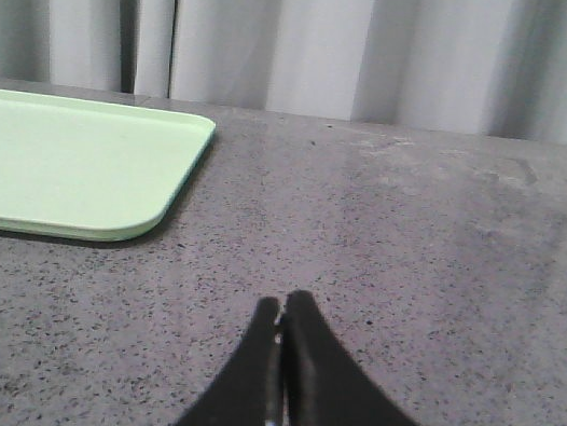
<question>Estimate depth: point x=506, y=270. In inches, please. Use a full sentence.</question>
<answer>The distance from the camera to point x=506, y=270 is 13.7 in.</answer>
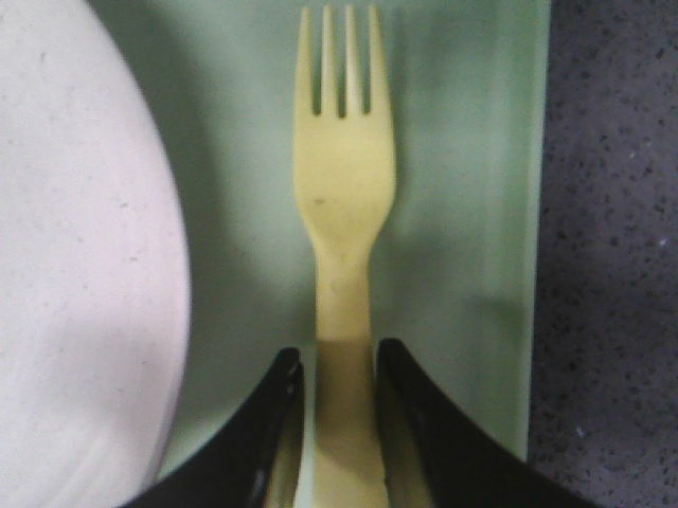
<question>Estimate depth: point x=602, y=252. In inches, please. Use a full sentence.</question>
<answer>The distance from the camera to point x=602, y=252 is 5.6 in.</answer>
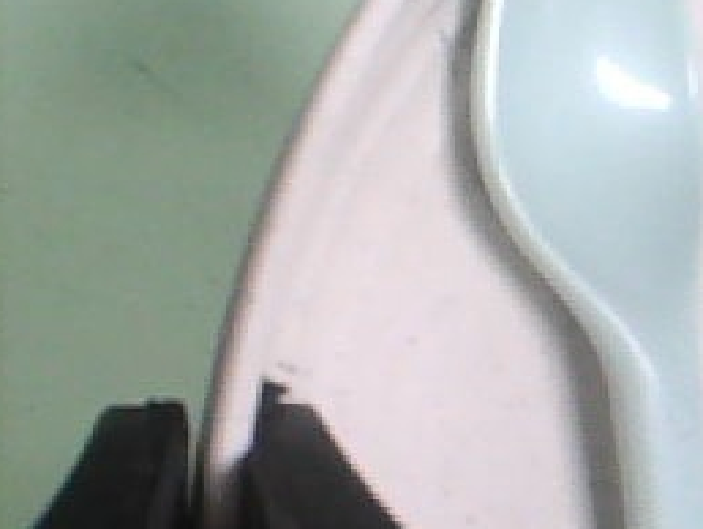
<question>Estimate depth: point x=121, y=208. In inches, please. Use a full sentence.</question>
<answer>The distance from the camera to point x=121, y=208 is 12.3 in.</answer>
